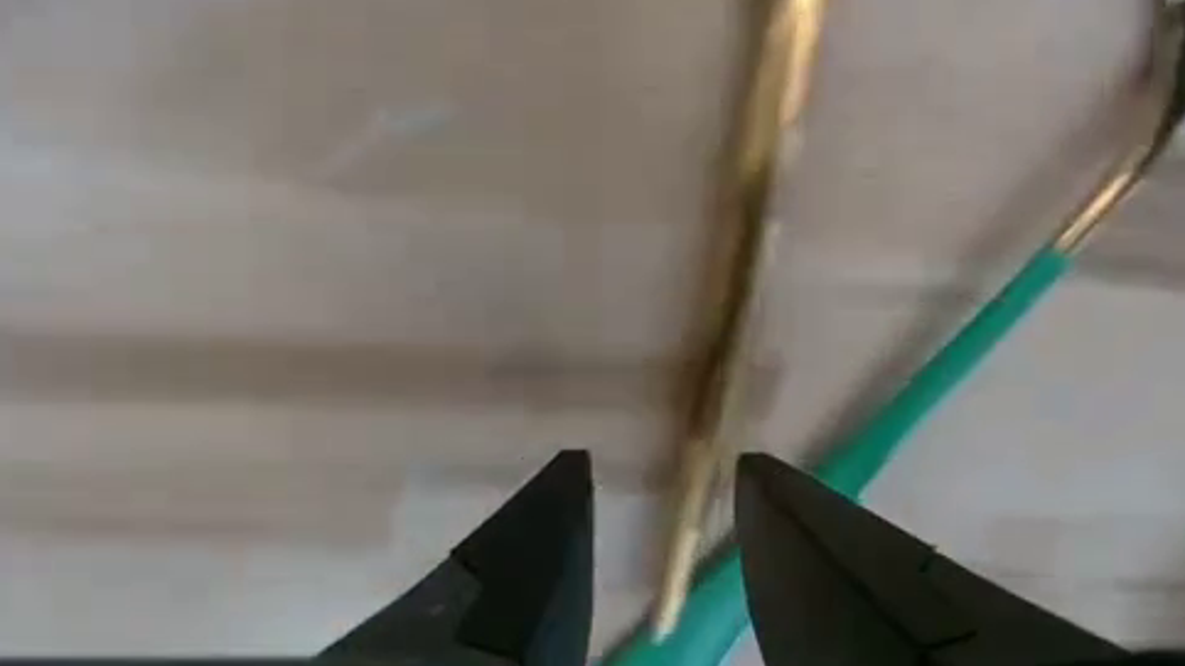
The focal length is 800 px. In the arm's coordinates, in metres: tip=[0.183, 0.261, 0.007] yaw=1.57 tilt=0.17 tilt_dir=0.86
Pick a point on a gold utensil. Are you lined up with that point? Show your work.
Gold utensil: at (746, 229)
Spot straight below the gripper: (645, 401)
Offset right in the image ≈ 0.014 m
Offset up in the image ≈ 0.028 m
Image right, in the arm's axes = (cos(yaw), sin(yaw)) = (cos(1.57), sin(1.57)) = (0.001, 1.000)
Image up, in the arm's axes = (-sin(yaw), cos(yaw)) = (-1.000, 0.001)
Move = offset right * image right + offset up * image up = 0.014 * (0.001, 1.000) + 0.028 * (-1.000, 0.001) = (-0.028, 0.014) m
New position = tip + move = (0.183, 0.261) + (-0.028, 0.014) = (0.155, 0.275) m
Length of the move = sqrt((-0.028)^2 + 0.014^2) = 0.031 m
Lined up (within 0.02 m)? 0.031 >= 0.02, so no
